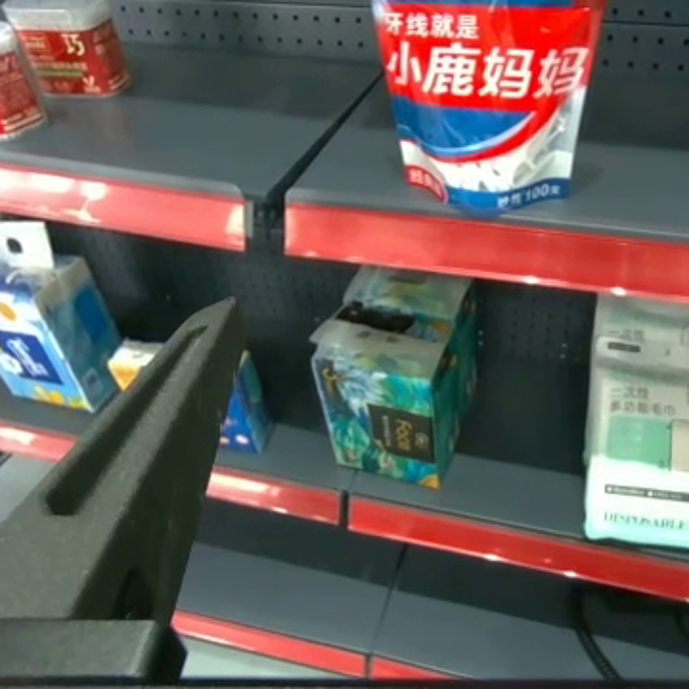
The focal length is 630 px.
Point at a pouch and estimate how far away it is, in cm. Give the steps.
Position in the image: (488, 96)
Endpoints: (393, 107), (582, 107)
Apparent size = 582 - 393 = 189 px
Actual size: about 12.8 cm
Depth = focal length * actual size / apparent size = 630 * 12.8 / 189 = 42.7 cm
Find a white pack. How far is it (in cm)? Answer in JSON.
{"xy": [668, 450], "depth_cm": 67.7}
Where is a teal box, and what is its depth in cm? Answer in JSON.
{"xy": [395, 374], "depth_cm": 60.8}
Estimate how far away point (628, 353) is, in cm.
72.2
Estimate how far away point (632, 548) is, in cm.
66.8
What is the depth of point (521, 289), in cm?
81.0
